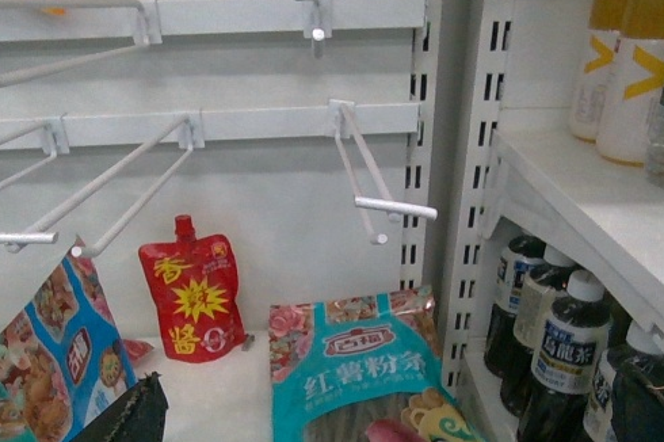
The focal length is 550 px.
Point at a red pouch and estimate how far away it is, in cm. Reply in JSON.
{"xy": [193, 278], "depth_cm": 59.5}
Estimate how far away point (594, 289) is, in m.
0.48
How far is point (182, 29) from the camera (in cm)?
48.1
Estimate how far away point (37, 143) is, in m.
0.52
